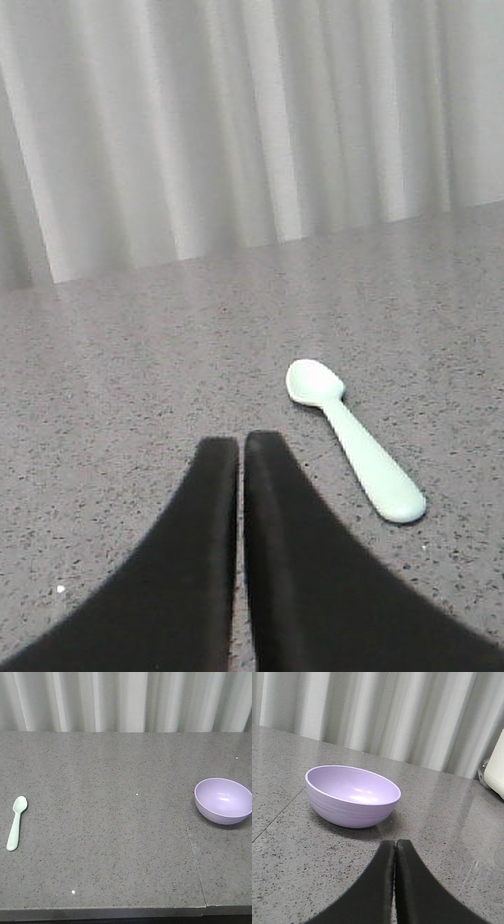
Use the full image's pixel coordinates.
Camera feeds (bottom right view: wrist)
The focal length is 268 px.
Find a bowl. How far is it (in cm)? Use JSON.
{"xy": [353, 795], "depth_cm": 43.9}
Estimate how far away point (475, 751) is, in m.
0.823
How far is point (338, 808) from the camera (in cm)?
33.1
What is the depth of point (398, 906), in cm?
9.6
